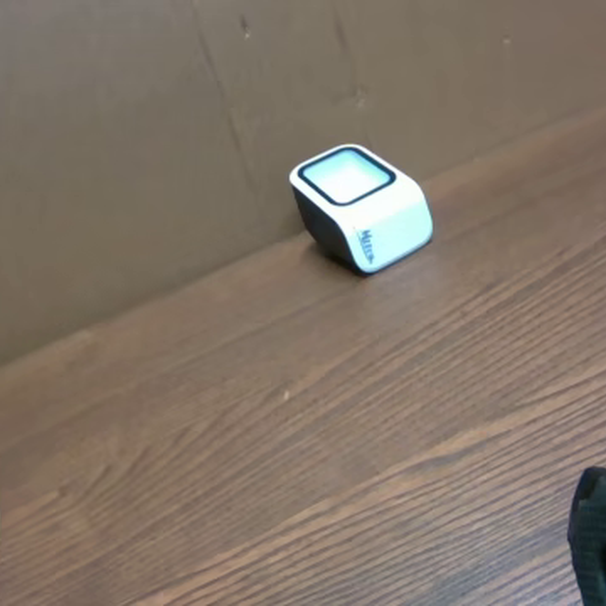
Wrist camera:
Would a 20 centimeters slot accommodate the white scanner widthwise? -> Yes.
